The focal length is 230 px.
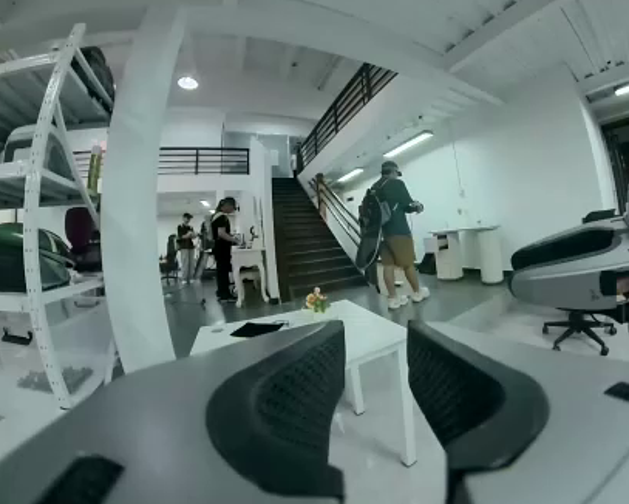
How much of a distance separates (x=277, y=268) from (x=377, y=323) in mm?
2333

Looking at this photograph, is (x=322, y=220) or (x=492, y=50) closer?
(x=492, y=50)

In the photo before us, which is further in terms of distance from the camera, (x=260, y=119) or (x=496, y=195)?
(x=260, y=119)

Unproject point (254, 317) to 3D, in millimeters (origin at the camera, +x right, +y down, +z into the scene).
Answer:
(-706, 767, 2809)

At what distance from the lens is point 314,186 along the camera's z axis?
547.7 cm

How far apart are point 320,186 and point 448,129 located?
3013 mm

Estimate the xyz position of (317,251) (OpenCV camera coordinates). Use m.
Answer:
(0.051, -0.010, 4.156)

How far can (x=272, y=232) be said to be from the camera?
10.393 ft

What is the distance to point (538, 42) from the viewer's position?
3.326 feet

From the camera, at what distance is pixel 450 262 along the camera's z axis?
9.811 feet

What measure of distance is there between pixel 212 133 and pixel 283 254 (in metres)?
5.409

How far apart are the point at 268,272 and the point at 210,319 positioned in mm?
906

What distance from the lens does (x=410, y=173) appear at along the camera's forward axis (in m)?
3.919

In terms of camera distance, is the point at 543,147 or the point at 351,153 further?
the point at 351,153

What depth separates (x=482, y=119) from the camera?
234.1 cm

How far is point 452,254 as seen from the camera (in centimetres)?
297.2

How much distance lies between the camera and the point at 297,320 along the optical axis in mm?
1167

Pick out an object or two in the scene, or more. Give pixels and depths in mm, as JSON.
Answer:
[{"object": "table", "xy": [367, 339], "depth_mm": 888}, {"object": "black case", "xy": [255, 330], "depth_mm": 1094}]
